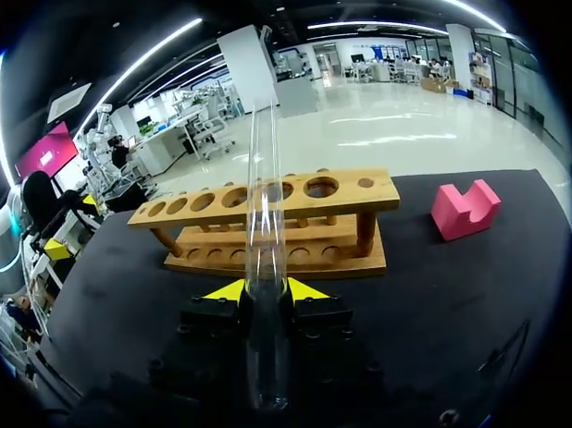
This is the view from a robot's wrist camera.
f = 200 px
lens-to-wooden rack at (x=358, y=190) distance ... 10.8 centimetres
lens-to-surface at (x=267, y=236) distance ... 9.8 centimetres
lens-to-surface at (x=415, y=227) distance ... 17.1 centimetres
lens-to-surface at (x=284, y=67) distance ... 442.8 centimetres
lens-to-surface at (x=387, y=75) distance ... 432.2 centimetres
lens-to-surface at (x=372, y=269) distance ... 14.6 centimetres
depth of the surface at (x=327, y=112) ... 314.8 centimetres
